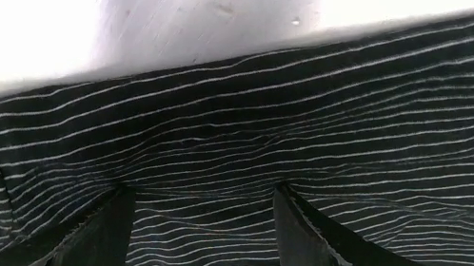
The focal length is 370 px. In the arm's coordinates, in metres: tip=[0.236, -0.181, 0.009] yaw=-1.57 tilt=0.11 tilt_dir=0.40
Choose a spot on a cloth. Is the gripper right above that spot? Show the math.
Cloth: at (393, 128)
Spot straight below the gripper: (204, 183)
Error right in the image: about 0.062 m
Error up in the image: about 0.037 m
Image right, in the arm's axes = (cos(yaw), sin(yaw)) = (cos(-1.57), sin(-1.57)) = (0.001, -1.000)
Image up, in the arm's axes = (-sin(yaw), cos(yaw)) = (1.000, 0.001)
Move = error right * image right + error up * image up = 0.062 * (0.001, -1.000) + 0.037 * (1.000, 0.001) = (0.037, -0.062) m
New position = tip + move = (0.236, -0.181) + (0.037, -0.062) = (0.273, -0.243) m
Length of the move = sqrt(0.037^2 + (-0.062)^2) = 0.072 m
Lined up (within 0.02 m)? 0.072 >= 0.02, so no
